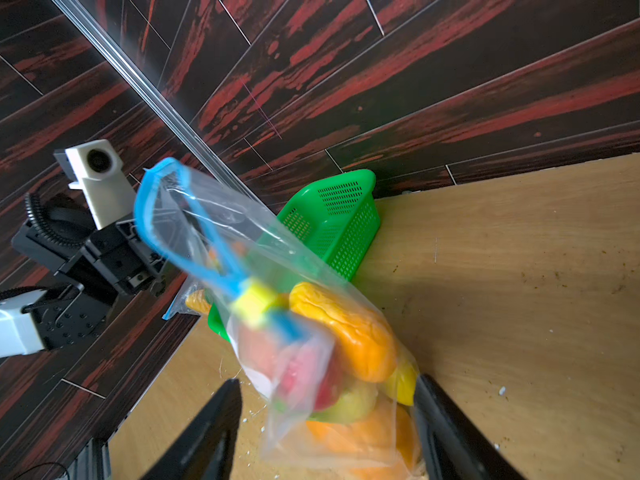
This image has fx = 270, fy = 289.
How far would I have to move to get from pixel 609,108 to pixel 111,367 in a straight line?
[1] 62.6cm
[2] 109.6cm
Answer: 2
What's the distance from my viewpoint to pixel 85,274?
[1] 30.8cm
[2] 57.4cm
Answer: 1
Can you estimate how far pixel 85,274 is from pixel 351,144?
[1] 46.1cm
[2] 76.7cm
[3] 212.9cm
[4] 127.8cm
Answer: 1
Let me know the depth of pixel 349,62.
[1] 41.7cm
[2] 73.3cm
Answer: 1
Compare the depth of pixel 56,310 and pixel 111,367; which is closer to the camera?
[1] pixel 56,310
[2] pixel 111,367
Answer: 1
